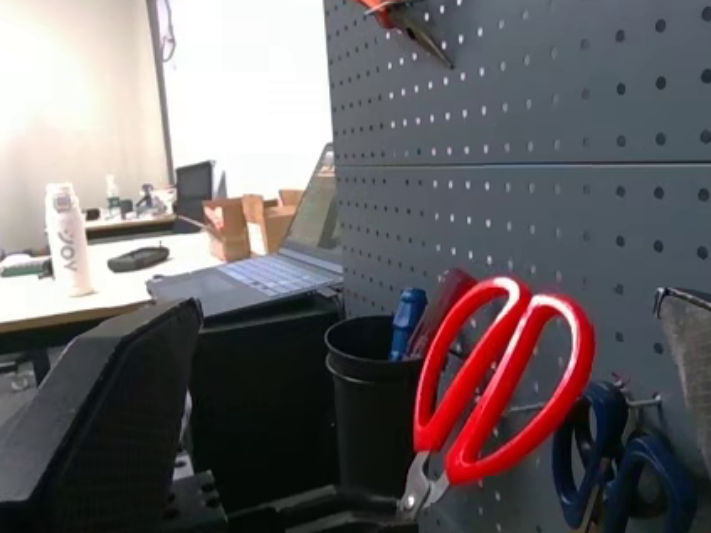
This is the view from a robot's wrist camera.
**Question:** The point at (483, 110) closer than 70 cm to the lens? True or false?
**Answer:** true

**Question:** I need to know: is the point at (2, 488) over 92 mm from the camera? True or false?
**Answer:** false

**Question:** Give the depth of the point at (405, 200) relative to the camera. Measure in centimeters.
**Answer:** 54.9 cm

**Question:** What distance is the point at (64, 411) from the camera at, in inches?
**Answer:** 2.8 in

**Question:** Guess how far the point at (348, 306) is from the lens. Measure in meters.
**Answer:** 0.707 m

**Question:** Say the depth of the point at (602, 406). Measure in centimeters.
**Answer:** 30.0 cm

